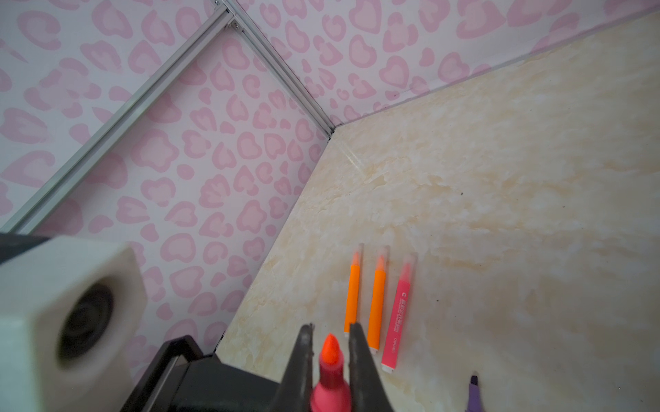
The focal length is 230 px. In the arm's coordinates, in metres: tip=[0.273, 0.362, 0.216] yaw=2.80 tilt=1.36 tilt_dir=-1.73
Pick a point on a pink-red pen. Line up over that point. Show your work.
Pink-red pen: at (398, 314)
Going straight down, the gripper lands at: (325, 338)
Error right in the image ≈ -0.050 m (measured in the arm's xy plane; from this camera angle, the point appears right of the landing spot)
Error up in the image ≈ 0.089 m
Image right, in the arm's axes = (cos(yaw), sin(yaw)) = (cos(2.80), sin(2.80)) = (-0.942, 0.335)
Image up, in the arm's axes = (-sin(yaw), cos(yaw)) = (-0.335, -0.942)
Move = error right · image right + error up · image up = -0.050 · (-0.942, 0.335) + 0.089 · (-0.335, -0.942) = (0.017, -0.101) m
Target = tip + move = (0.273, 0.362) + (0.017, -0.101) = (0.290, 0.261) m
Length of the move = √(0.017² + (-0.101)²) = 0.102 m
Lined up to begin with (within 0.02 m)? 0.102 ≥ 0.02, so no
